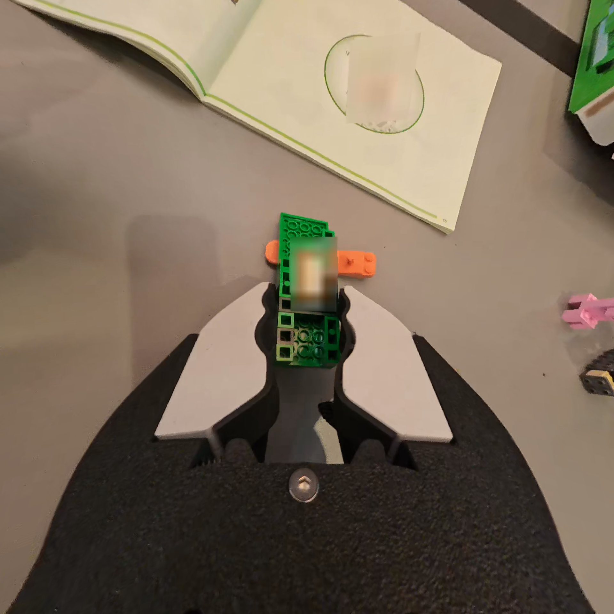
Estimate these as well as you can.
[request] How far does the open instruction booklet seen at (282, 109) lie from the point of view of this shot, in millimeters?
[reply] 181
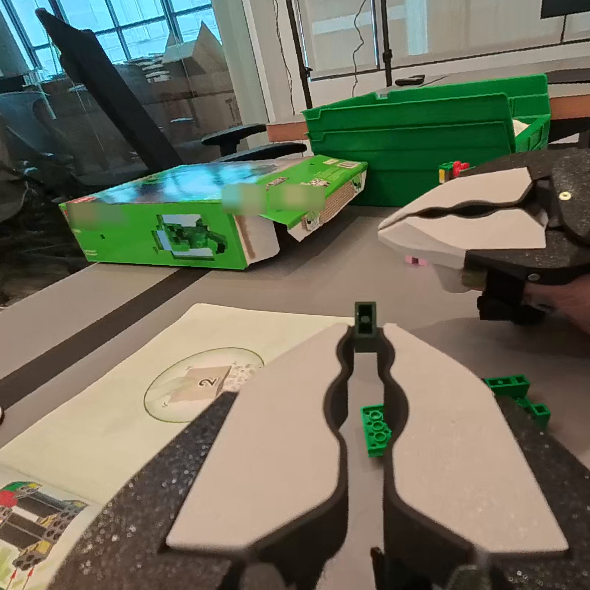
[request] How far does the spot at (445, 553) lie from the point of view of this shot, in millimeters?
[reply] 58
